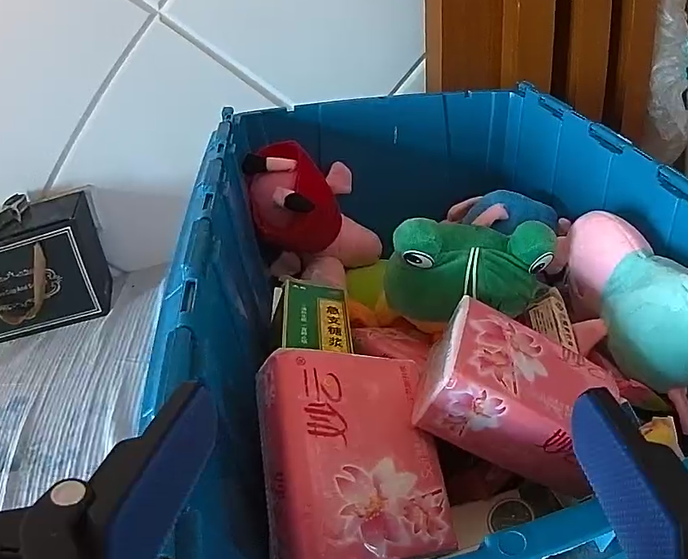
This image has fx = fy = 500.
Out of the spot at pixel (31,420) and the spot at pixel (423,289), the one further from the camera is the spot at pixel (31,420).
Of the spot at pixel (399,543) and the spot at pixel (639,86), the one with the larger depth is the spot at pixel (639,86).
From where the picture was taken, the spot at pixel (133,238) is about 33.7 in away.
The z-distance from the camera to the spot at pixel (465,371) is 9.7 in.
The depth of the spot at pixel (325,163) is 26.0 in.
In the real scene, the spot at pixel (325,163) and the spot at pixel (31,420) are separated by 21.4 in, point to point.
